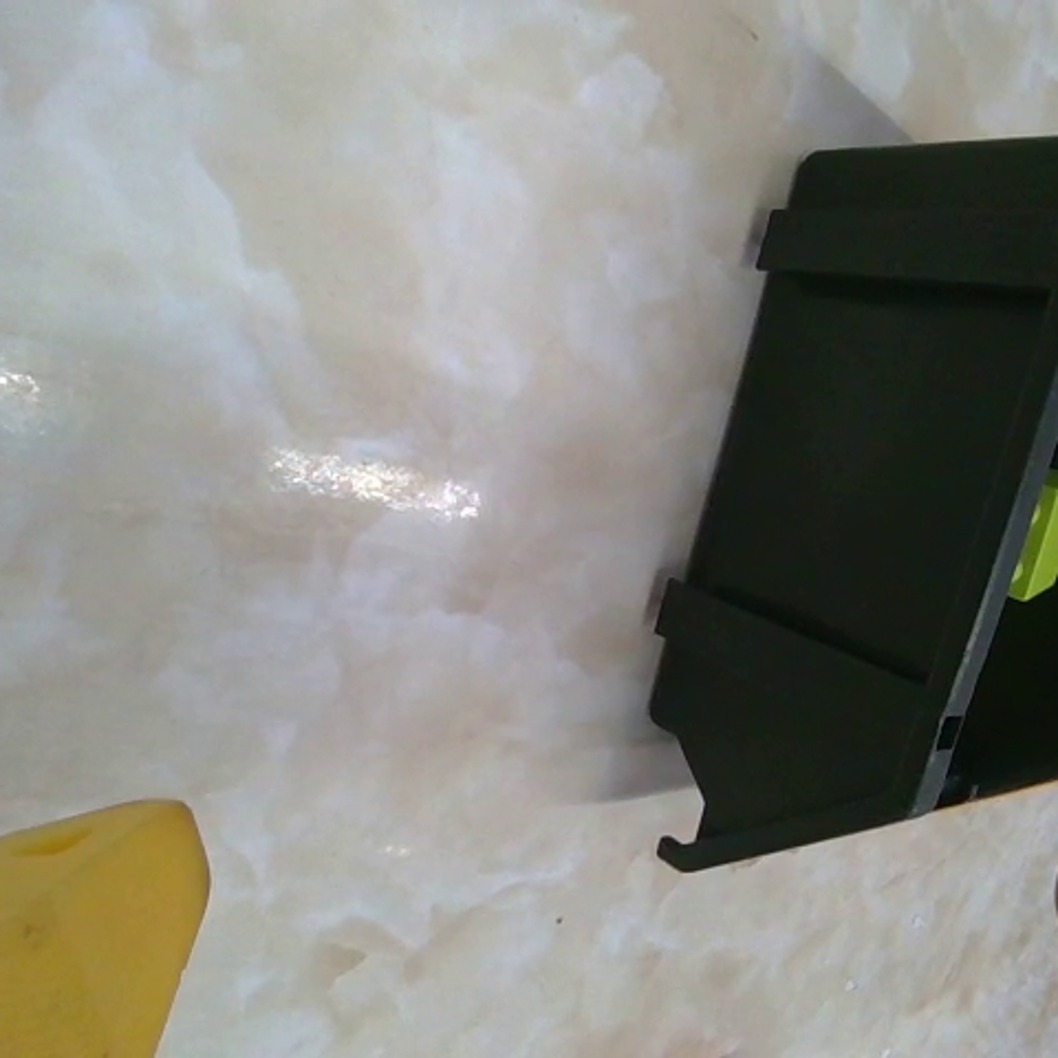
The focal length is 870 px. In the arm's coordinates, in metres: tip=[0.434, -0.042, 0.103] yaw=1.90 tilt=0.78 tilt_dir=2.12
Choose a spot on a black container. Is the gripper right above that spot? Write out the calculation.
Black container: pixel (988, 314)
Where the gripper would land: (294, 622)
Gap right in the image ≈ 0.113 m
Gap up in the image ≈ 0.052 m
Image right, in the arm's axes = (cos(yaw), sin(yaw)) = (cos(1.90), sin(1.90)) = (-0.323, 0.946)
Image up, in the arm's axes = (-sin(yaw), cos(yaw)) = (-0.946, -0.323)
Move = gap right × image right + gap up × image up = 0.113 × (-0.323, 0.946) + 0.052 × (-0.946, -0.323) = (-0.086, 0.090) m
Target = tip + move = (0.434, -0.042) + (-0.086, 0.090) = (0.348, 0.048) m
Length of the move = √((-0.086)² + 0.090²) = 0.124 m
Lined up (within 0.02 m)? 0.124 ≥ 0.02, so no
